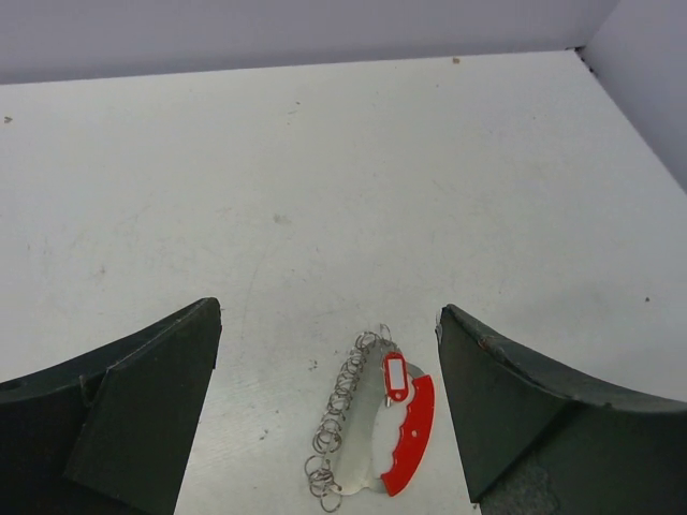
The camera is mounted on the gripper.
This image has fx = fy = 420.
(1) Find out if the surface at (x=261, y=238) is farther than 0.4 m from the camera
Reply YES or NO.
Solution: YES
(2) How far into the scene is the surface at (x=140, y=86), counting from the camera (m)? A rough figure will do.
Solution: 0.54
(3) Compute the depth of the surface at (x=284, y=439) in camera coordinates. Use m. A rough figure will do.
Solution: 0.39
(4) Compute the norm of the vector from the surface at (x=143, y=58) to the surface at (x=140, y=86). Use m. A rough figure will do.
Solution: 0.03
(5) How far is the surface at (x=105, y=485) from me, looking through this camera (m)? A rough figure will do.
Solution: 0.08
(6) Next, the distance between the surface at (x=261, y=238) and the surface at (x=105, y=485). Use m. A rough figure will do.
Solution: 0.40
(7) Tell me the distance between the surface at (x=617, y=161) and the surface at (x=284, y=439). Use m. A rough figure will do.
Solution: 0.63
